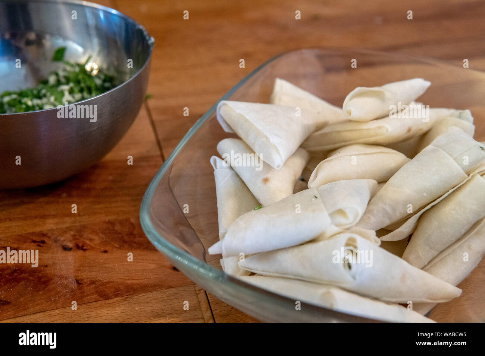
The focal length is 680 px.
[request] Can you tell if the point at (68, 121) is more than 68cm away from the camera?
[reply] nope
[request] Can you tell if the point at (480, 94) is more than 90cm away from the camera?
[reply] nope
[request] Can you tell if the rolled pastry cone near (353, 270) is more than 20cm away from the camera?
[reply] yep
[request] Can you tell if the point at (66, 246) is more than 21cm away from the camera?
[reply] yep
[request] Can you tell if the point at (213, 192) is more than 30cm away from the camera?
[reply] yep
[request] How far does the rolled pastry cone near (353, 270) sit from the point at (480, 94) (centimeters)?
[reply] 23.3cm
